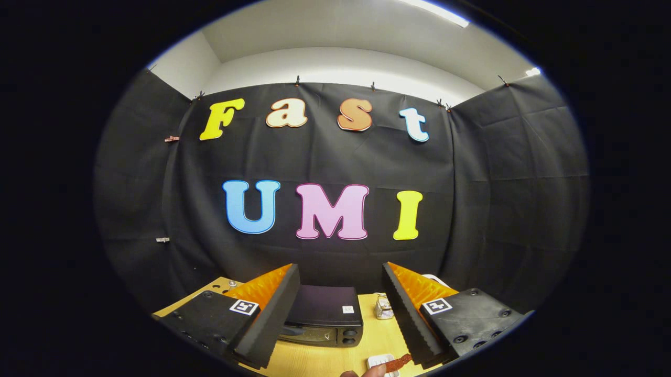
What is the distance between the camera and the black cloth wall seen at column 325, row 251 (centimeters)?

Maybe 80.4 centimeters.

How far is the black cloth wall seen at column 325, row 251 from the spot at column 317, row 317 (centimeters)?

Looks like 47.0 centimeters.

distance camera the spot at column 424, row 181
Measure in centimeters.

89.2 centimeters, roughly.

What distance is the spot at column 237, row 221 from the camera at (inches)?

It's about 30.4 inches away.

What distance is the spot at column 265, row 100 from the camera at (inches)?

32.5 inches, roughly.

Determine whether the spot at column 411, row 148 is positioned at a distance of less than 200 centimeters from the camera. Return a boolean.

True

